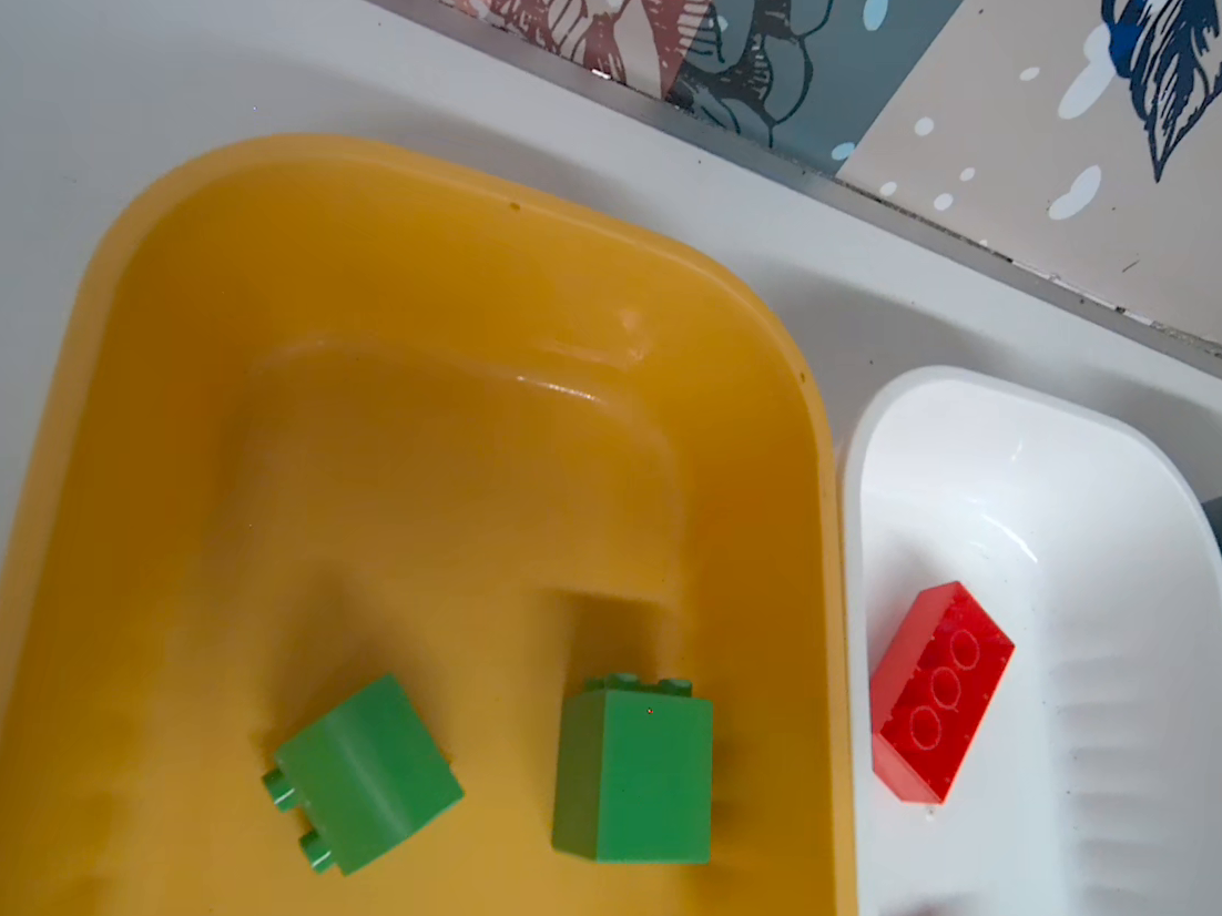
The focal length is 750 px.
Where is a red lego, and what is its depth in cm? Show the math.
Location: (939, 673)
Edges: (887, 786), (972, 598)
Span in the image = sqrt((972 - 887)^2 + (786 - 598)^2) = 206 px
Actual span ≈ 6.7 cm
Distance = focal length * actual span / span in the image = 750 * 6.7 / 206 = 24.4 cm
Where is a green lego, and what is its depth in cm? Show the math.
Location: (363, 770)
Edges: (306, 814), (431, 734)
Span in the image = sqrt((431 - 306)^2 + (814 - 734)^2) = 148 px
Actual span ≈ 3.2 cm
Distance = focal length * actual span / span in the image = 750 * 3.2 / 148 = 16.2 cm
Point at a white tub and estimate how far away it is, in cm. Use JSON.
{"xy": [1101, 821], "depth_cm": 27.6}
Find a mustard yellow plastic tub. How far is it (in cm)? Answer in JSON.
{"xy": [436, 437], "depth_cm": 21.6}
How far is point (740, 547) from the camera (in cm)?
21.9
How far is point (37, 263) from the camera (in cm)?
18.8
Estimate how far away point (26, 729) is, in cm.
12.1
